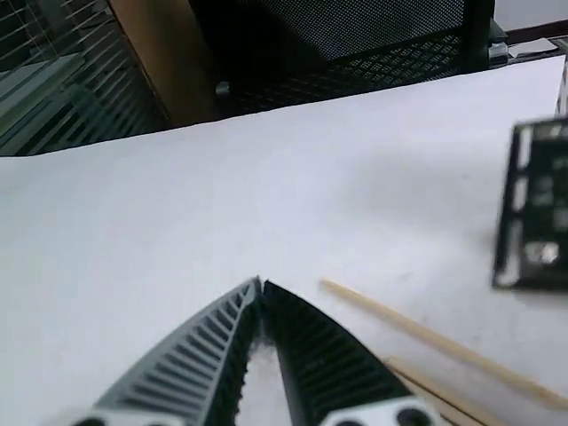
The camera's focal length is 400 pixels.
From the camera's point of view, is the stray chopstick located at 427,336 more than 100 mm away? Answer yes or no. Yes
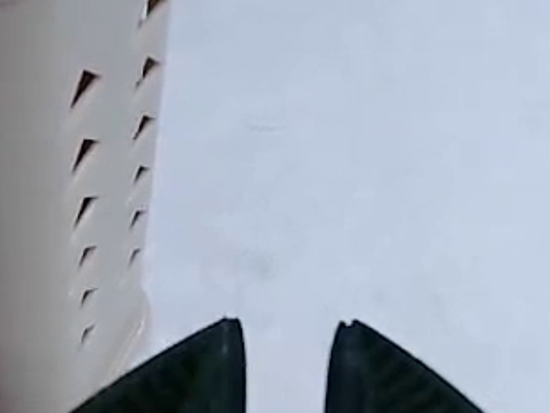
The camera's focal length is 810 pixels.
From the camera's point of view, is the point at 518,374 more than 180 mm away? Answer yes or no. Yes
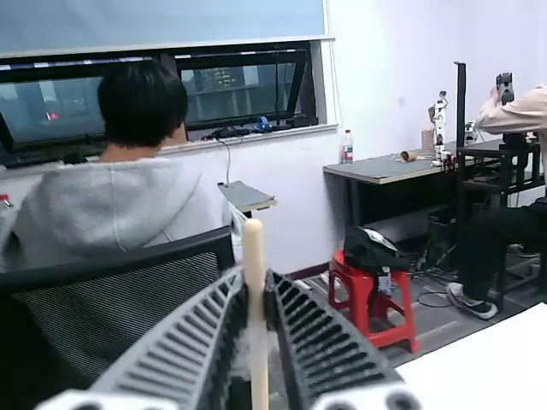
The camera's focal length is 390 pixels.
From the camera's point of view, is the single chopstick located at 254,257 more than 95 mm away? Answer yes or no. Yes
